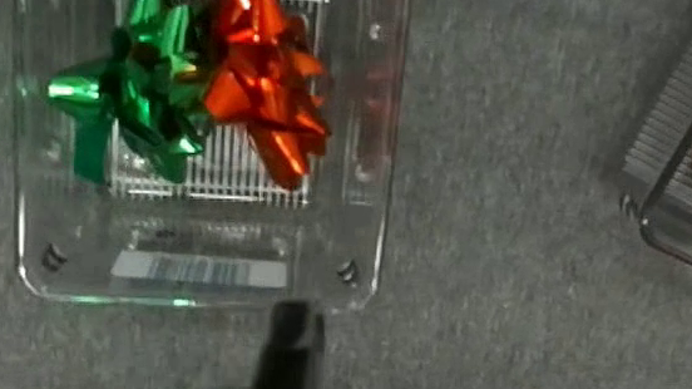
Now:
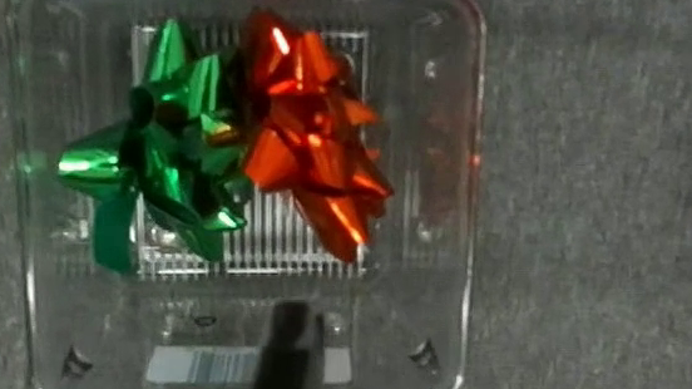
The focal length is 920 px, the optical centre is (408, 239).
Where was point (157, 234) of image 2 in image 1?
[129, 159]
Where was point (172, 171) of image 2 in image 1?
[144, 101]
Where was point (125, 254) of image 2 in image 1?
[101, 171]
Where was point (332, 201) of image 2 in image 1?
[277, 135]
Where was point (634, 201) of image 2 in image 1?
[547, 159]
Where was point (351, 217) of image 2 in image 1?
[293, 151]
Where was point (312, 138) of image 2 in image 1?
[264, 81]
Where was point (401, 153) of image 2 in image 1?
[345, 103]
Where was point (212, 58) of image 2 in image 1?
[183, 8]
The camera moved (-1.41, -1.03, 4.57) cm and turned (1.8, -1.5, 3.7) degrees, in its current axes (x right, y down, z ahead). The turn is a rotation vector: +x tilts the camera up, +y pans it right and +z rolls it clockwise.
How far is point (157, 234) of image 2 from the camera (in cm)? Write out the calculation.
In image 1: (129, 159)
Lens distortion: small
Corrected for the turn = (129, 159) rotated by (-1.8, 1.5, -3.7) degrees = (152, 206)
Parallax in y = 206 - 234 = -28 px
Pixels from centre = 206 - 239 = -33 px
Depth = (focal length * move down - pixels from centre * move ahead) / parallax = (920 * (-1.03) - (-33) * 4.57) / (-28) = (-947.6 - (-150.81)) / (-28) = -796.79 / (-28) = 28.5 cm
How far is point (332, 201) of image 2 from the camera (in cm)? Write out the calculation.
In image 1: (277, 135)
Lens distortion: small
Corrected for the turn = (277, 135) rotated by (-1.8, 1.5, -3.7) degrees = (296, 172)
Parallax in x = 296 - 332 = -36 px
Pixels from centre = 296 - 408 = -112 px
Depth = (focal length * move right - pixels from centre * move ahead) / parallax = (920 * (-1.41) - (-112) * 4.57) / (-36) = (-1297.2 - (-511.84)) / (-36) = -785.36 / (-36) = 21.8 cm
